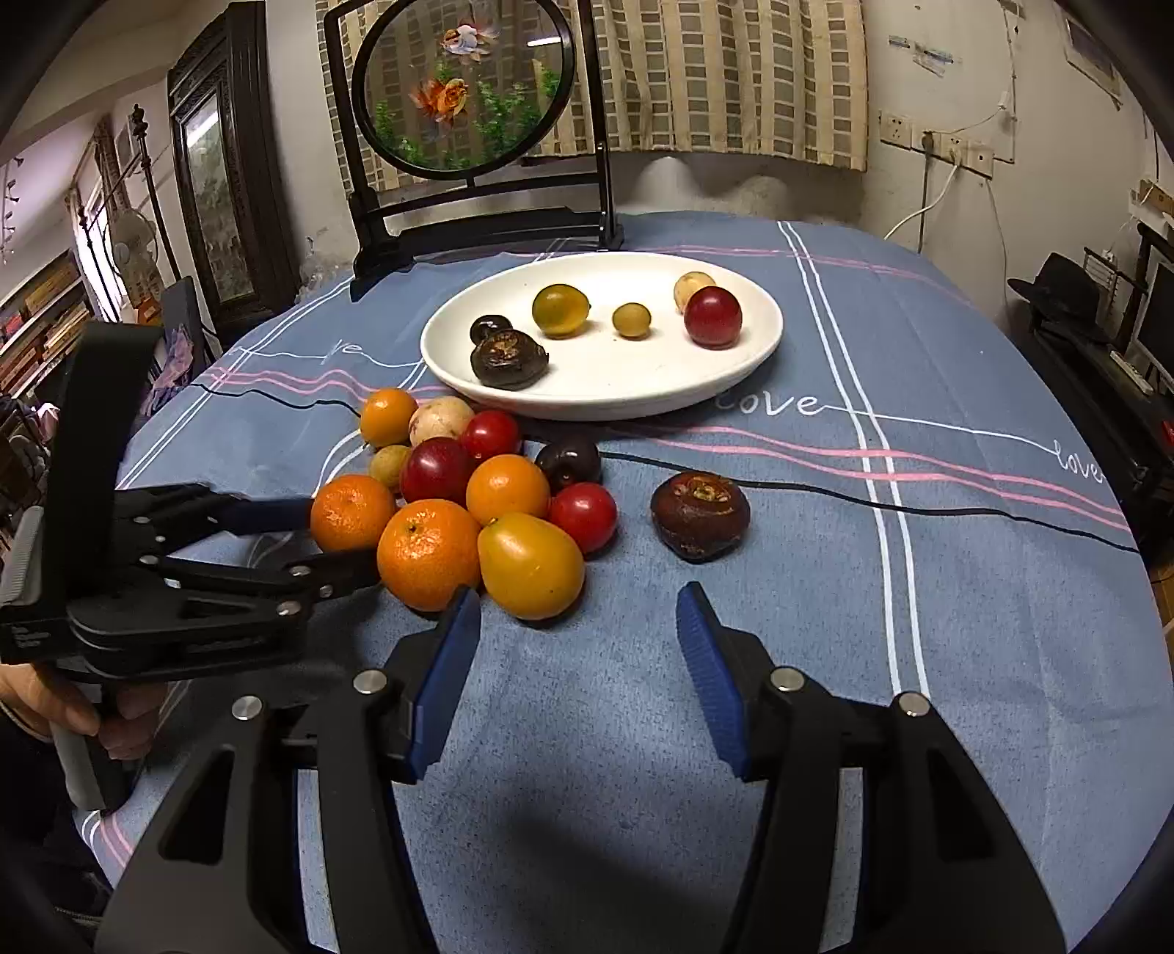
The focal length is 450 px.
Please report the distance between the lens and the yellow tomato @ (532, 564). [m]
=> 0.15 meters
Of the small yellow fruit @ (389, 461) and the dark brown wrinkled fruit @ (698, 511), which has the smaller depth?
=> The dark brown wrinkled fruit
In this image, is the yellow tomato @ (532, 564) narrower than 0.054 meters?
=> Yes
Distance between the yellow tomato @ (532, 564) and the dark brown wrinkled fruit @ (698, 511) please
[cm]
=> 7 centimeters
